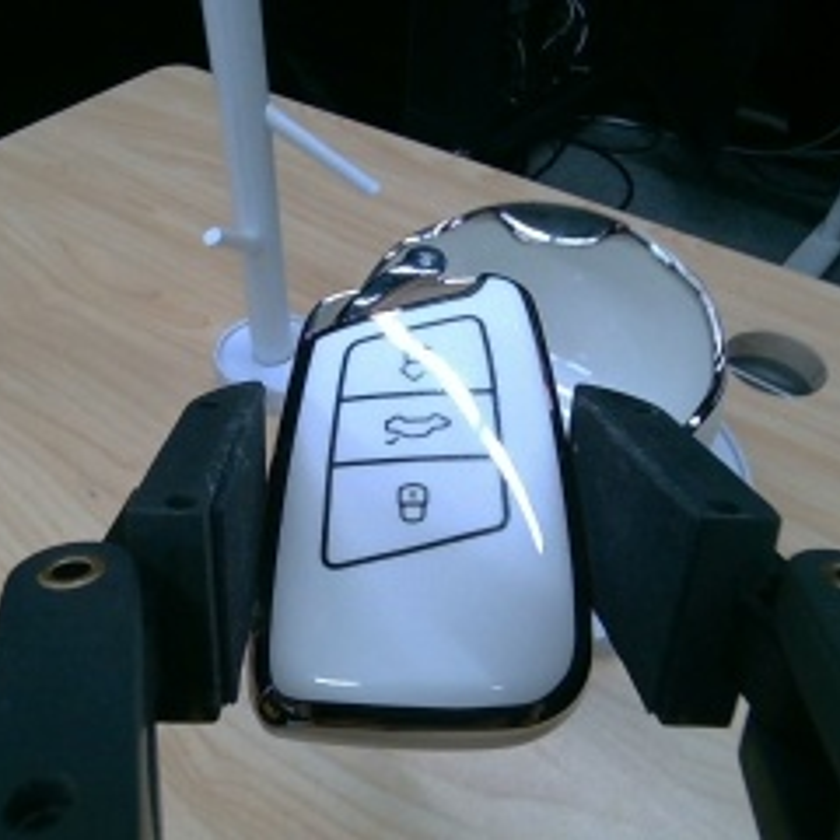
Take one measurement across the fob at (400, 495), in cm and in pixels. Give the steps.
True size ≈ 3.7 cm
Edge pixels: (271, 495), (565, 495)
Apparent size = 565 - 271 = 294 px
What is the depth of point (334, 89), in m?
1.508
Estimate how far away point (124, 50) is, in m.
0.952
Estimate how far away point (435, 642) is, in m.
0.086
